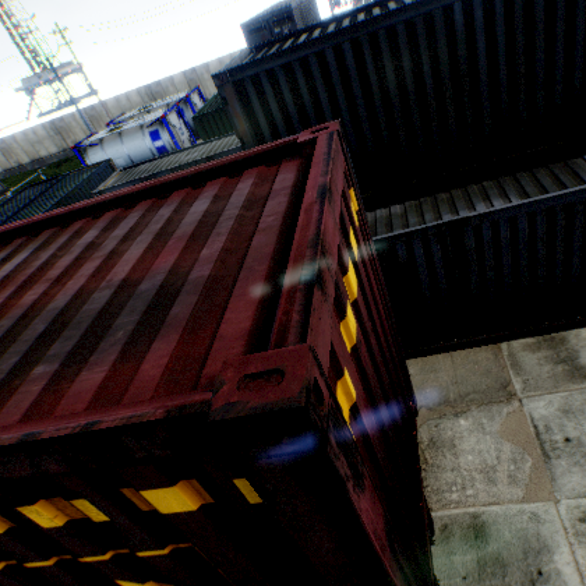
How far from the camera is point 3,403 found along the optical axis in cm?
192

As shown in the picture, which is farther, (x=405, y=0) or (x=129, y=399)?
(x=405, y=0)

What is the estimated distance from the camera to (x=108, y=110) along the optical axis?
47295 millimetres

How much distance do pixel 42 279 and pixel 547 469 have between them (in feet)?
23.4

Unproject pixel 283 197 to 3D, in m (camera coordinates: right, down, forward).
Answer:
(-0.04, -0.54, 2.69)

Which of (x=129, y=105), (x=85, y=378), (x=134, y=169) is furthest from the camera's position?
(x=129, y=105)

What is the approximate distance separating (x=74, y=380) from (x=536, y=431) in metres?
7.44

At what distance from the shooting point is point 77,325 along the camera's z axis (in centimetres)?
224

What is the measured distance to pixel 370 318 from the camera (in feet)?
9.38

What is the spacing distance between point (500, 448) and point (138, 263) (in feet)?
22.2

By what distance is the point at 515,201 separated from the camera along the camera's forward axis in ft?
24.8

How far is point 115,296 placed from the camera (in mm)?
2397

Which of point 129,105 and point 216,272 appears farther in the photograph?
point 129,105

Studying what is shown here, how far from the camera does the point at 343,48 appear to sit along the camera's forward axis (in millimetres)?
7713

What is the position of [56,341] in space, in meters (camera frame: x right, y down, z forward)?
(-1.09, 0.24, 2.18)

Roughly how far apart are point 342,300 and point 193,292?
27.0 inches

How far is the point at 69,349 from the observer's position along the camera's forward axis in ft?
6.79

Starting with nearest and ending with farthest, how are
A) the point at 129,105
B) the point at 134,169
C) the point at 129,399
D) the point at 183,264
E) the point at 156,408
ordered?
the point at 156,408
the point at 129,399
the point at 183,264
the point at 134,169
the point at 129,105

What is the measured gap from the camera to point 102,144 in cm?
3165

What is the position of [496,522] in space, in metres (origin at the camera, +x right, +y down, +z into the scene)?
(3.02, 3.42, 6.09)

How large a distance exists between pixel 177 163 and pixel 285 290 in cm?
1789

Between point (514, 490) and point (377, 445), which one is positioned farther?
point (514, 490)

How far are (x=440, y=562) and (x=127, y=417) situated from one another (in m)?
6.36
